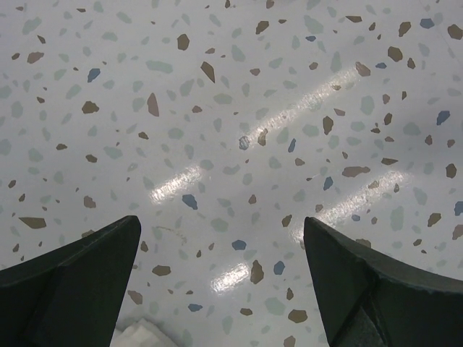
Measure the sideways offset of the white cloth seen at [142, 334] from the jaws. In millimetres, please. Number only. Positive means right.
-92
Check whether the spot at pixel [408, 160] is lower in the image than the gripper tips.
no
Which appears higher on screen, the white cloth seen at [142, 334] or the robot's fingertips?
the robot's fingertips
